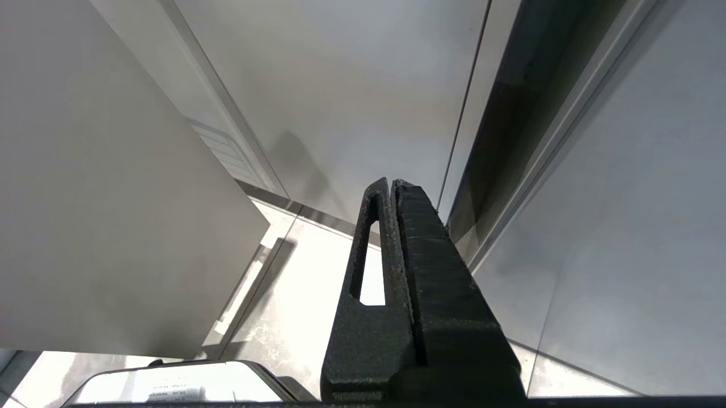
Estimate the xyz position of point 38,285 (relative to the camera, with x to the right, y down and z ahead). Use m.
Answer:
(-0.320, 0.078, 0.353)

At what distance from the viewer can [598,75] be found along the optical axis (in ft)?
0.582

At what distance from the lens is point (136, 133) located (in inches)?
15.71

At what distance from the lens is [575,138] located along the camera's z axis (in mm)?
210

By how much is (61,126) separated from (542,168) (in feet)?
1.339

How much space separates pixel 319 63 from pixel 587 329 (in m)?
0.443

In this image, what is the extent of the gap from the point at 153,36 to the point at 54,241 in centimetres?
25.2

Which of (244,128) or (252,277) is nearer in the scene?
(244,128)

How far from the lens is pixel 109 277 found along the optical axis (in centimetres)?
43.0

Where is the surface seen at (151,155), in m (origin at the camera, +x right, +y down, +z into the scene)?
(-0.251, -0.063, 0.429)

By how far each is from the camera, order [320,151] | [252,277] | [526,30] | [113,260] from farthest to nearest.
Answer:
[252,277], [320,151], [113,260], [526,30]

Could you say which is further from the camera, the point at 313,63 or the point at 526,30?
the point at 313,63

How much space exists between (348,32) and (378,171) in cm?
23.1

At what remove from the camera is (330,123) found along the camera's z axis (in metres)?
0.447

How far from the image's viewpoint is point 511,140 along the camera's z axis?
36.2 centimetres

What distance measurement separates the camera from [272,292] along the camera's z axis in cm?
80.5

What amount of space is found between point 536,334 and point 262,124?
53.0 cm

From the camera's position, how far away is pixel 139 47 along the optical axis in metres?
0.454

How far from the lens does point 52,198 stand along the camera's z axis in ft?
1.103

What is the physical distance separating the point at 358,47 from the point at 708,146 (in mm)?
253

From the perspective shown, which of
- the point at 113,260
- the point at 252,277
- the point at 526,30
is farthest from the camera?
the point at 252,277

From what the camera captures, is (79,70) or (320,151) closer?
(79,70)

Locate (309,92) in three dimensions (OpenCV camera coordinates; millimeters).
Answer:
(-58, -130, 406)
